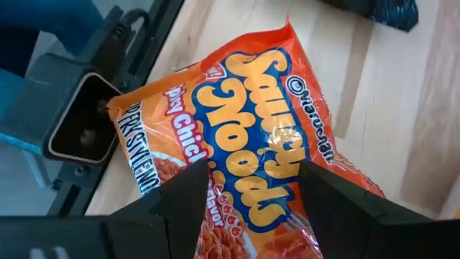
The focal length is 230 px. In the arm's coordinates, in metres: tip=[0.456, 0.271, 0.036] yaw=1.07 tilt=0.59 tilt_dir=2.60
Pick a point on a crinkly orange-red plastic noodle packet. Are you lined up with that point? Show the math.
Crinkly orange-red plastic noodle packet: pixel (251, 137)
Going straight down, the gripper lands at: (257, 169)
Error right in the picture: about -0.004 m
Error up in the picture: about 0.012 m
Picture right, in the arm's axes = (cos(yaw), sin(yaw)) = (cos(1.07), sin(1.07)) = (0.480, 0.877)
Picture up, in the arm's axes = (-sin(yaw), cos(yaw)) = (-0.877, 0.480)
Move = error right * picture right + error up * picture up = -0.004 * (0.480, 0.877) + 0.012 * (-0.877, 0.480) = (-0.012, 0.002) m
Goal = tip + move = (0.456, 0.271) + (-0.012, 0.002) = (0.444, 0.273) m
Length of the move = sqrt((-0.012)^2 + 0.002^2) = 0.012 m
Lined up (within 0.02 m)? 0.012 < 0.02, so yes
